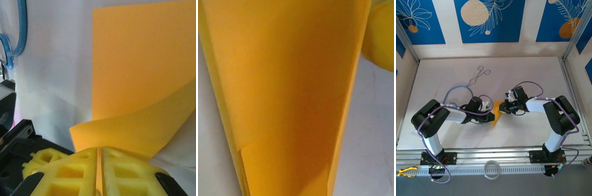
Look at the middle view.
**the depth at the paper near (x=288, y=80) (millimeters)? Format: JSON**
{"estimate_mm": 76}

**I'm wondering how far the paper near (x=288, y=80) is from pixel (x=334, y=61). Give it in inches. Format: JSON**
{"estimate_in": 0.6}

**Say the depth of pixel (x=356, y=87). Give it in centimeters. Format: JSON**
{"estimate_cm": 12.6}

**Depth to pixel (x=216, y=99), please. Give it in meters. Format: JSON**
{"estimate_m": 0.072}

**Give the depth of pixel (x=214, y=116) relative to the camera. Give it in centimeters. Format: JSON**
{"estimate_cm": 7.3}

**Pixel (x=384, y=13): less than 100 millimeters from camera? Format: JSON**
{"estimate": true}

